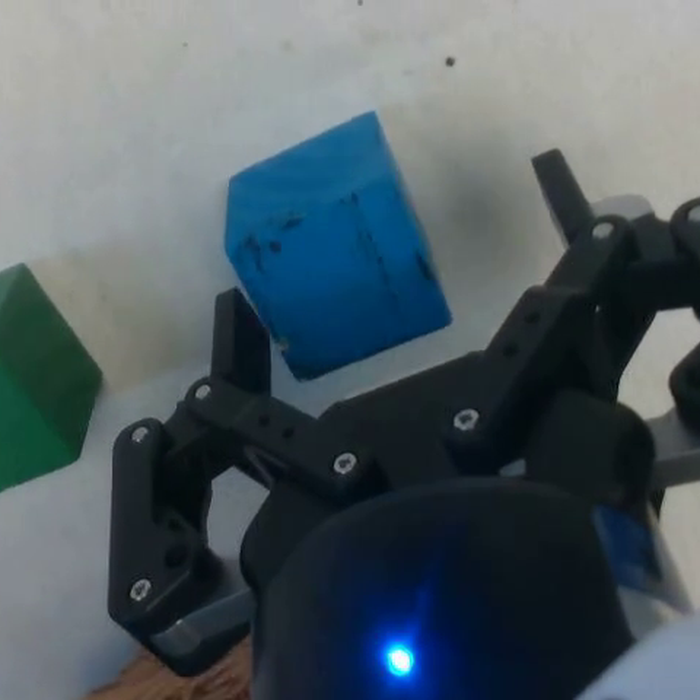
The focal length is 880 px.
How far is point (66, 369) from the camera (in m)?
0.29
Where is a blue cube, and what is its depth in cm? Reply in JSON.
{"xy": [328, 251], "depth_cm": 23.7}
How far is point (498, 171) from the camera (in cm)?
28.0
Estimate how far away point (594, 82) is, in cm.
26.5
